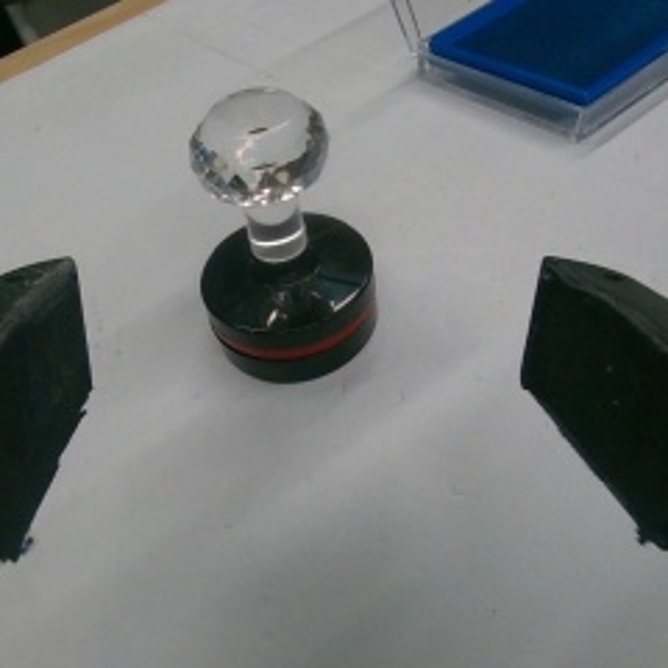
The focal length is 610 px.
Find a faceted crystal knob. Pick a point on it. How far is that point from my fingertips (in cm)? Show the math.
Where the fingertips would meet: pixel (303, 308), depth ≈ 10.8 cm
Faceted crystal knob: pixel (260, 137), depth ≈ 14.2 cm
Ahead = object depth - fingertip depth = 14.2 - 10.8 = 3.4 cm
Right of the fingertips ≈ -0.9 cm
Down from the fingertips ≈ -4.2 cm
Straight-line distance = √(ahead² + right² + down²) = √(3.4² + (-0.9)² + (-4.2)²) = 5.5 cm
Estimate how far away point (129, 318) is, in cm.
21.5
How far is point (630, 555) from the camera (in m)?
0.134
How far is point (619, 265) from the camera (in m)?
0.187
